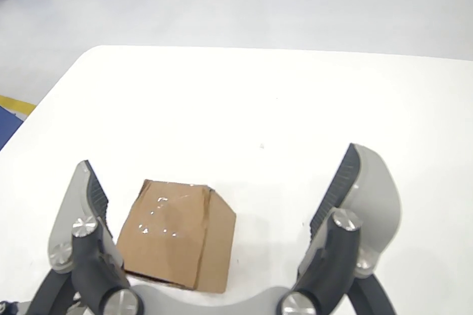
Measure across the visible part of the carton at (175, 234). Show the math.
Real span: about 7.8 cm
Opposite edges: (168, 283), (183, 183)
Span in the image = sqrt((183 - 168)^2 + (283 - 183)^2) = 101 px
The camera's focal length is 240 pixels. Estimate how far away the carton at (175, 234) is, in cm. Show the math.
Distance from the camera = focal length * real span / span in the image = 240 * 7.8 / 101 = 18.5 cm
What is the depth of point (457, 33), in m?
1.08
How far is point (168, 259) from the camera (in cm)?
18.2
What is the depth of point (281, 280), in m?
0.23
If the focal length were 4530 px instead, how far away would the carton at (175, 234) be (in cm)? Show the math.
Distance from the camera = focal length * real span / span in the image = 4530 * 7.8 / 101 = 349.8 cm
